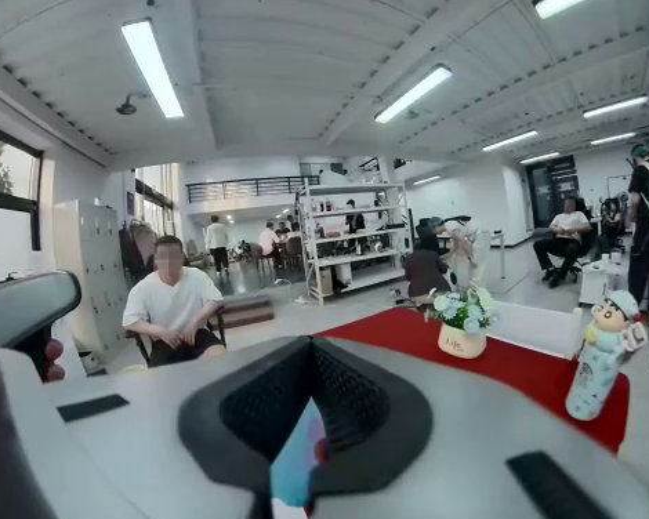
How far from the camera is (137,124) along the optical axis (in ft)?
5.819

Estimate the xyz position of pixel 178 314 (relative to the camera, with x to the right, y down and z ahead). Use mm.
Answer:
(-925, 370, 1158)

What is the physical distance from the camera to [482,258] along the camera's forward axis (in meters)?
2.207

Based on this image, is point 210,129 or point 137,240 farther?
point 137,240

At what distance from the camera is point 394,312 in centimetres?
82.5

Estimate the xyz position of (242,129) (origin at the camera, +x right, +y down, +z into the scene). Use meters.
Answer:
(-1.258, -1.983, 2.675)

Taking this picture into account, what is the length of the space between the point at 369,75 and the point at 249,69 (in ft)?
4.430

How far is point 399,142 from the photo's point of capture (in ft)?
13.377

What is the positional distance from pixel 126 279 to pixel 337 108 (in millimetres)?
4039

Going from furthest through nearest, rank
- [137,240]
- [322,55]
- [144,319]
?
1. [137,240]
2. [322,55]
3. [144,319]

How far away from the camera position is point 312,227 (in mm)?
3086

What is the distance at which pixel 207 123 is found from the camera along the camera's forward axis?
2.056 metres

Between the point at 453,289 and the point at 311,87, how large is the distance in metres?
3.176

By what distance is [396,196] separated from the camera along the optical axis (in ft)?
13.145

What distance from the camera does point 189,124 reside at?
2.187 m

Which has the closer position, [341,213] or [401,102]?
[401,102]

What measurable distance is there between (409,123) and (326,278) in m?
3.133

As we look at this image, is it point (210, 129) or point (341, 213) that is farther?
point (341, 213)

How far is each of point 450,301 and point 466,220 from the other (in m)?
2.354

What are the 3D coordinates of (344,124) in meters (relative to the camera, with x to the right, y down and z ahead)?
(0.315, -1.988, 2.705)

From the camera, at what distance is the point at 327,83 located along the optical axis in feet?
6.386

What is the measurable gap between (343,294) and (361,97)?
3.001 m

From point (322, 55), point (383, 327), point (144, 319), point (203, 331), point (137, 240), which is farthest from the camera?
point (137, 240)
